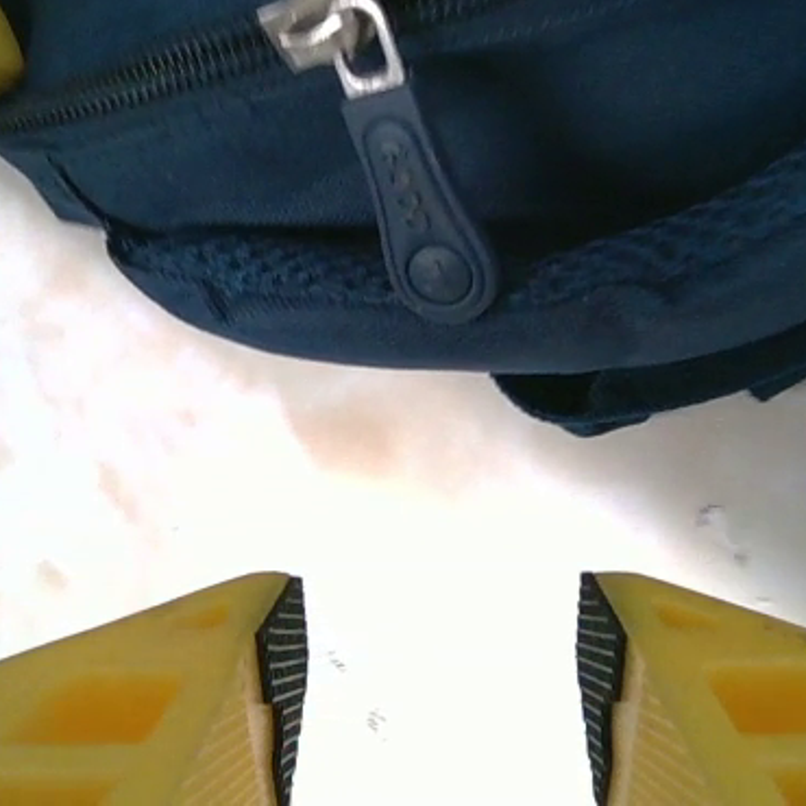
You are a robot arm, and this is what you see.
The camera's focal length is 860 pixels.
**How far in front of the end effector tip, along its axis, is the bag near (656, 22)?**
about 4.5 centimeters

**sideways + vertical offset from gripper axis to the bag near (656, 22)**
2.8 centimeters right; 5.6 centimeters up

